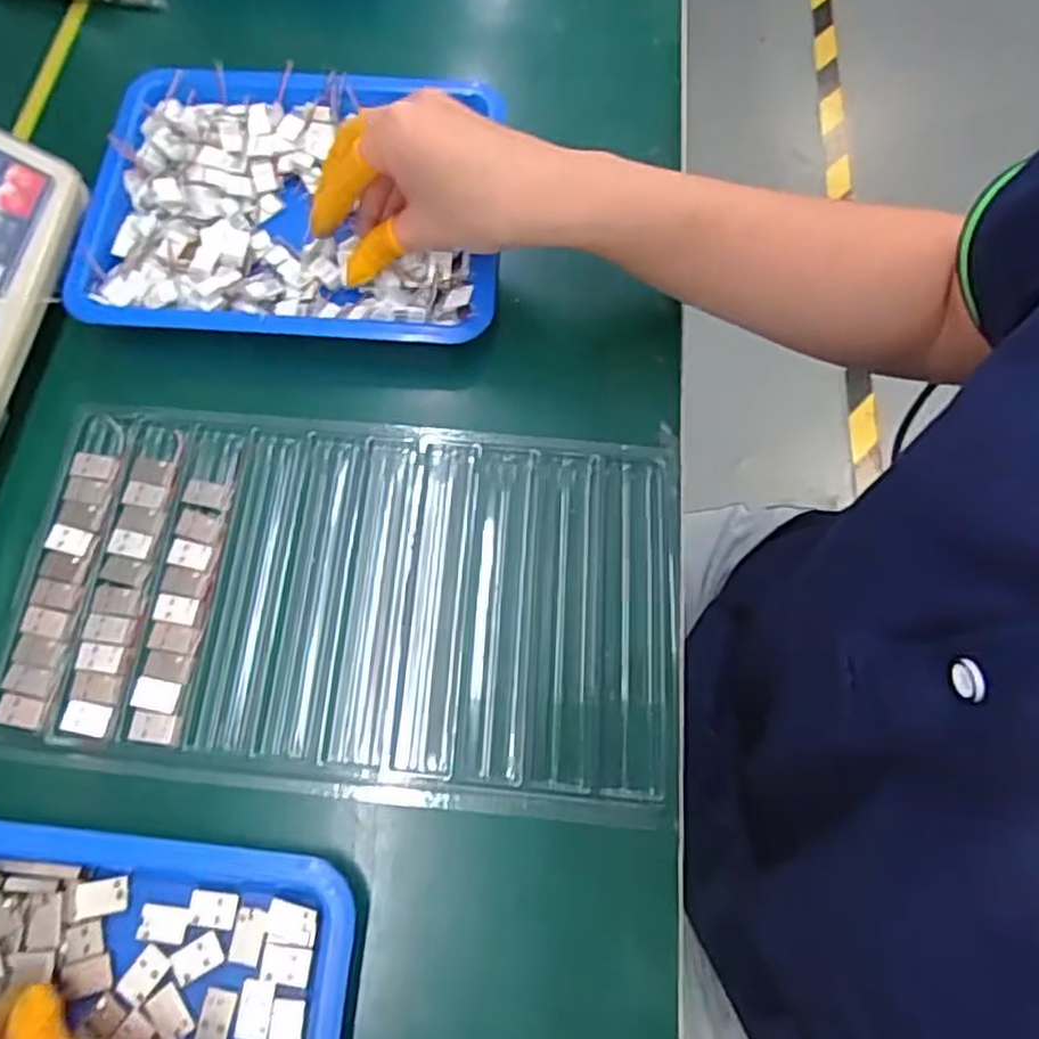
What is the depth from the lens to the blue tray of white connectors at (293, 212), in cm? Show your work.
Edges: (75, 239), (497, 261)
Real size across the line of sight ≈ 23.0 cm
Size in pixels = sqrt((497 - 75)^2 + (261 - 239)^2) = 423 px
Focal length ≈ 770 px
Depth = focal length * real size / size in pixels = 770 * 23.0 / 423 = 41.9 cm
